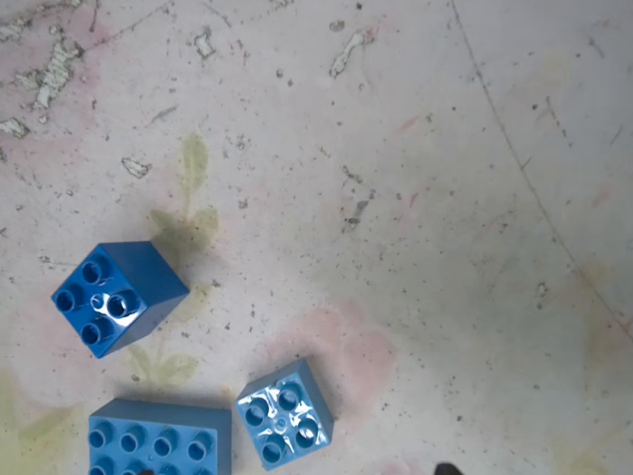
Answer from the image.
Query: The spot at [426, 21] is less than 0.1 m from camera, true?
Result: Nope
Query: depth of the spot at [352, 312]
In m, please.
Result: 0.180
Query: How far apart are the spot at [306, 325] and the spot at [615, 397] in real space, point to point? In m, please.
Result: 0.131
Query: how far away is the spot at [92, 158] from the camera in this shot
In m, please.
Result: 0.194
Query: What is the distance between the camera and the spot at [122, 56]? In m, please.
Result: 0.192
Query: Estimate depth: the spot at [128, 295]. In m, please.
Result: 0.150
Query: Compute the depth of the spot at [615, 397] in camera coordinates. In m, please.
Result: 0.169
